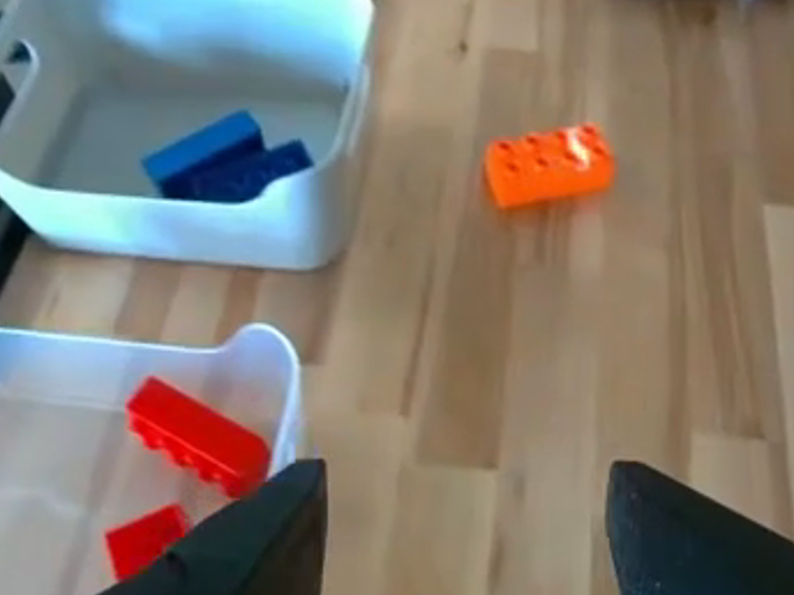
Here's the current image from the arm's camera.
Query: What size is the small orange block near [552, 164] along its longest edge? Roughly is fine.
Result: close to 7 cm
Query: Determine whether the small orange block near [552, 164] is narrower than 2 cm. Return a boolean.
Result: false
Query: camera to the small orange block near [552, 164] distance pls
Roughly is fine.
Result: It's about 40 cm away.
